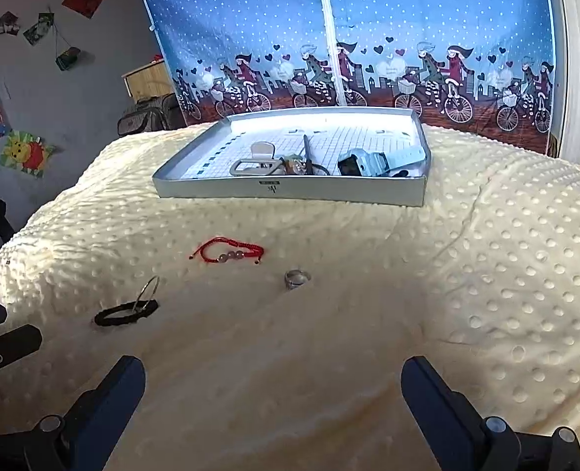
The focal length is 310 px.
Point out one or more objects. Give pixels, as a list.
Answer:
- black bracelet (126, 313)
- ring (296, 278)

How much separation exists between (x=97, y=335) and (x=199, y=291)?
95 mm

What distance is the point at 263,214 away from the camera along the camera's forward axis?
32.0 centimetres

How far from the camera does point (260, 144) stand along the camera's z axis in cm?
36.1

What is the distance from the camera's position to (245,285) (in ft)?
0.803

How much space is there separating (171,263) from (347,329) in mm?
182

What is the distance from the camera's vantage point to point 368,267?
0.241 metres

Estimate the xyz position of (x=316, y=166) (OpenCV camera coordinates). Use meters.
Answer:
(0.034, -0.088, 0.381)

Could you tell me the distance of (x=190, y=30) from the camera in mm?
990

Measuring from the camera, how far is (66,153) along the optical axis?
5.797 feet

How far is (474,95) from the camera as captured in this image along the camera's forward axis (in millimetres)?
776

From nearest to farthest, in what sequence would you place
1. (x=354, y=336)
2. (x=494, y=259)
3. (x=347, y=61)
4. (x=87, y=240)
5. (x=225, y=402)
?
(x=225, y=402)
(x=354, y=336)
(x=494, y=259)
(x=87, y=240)
(x=347, y=61)

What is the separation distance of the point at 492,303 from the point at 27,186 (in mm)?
2401

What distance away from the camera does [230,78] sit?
3.567 ft

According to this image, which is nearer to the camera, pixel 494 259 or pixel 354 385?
pixel 354 385

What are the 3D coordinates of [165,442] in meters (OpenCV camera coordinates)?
(-0.067, 0.111, 0.126)

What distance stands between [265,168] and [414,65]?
2.537 ft

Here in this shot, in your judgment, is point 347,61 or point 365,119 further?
point 347,61
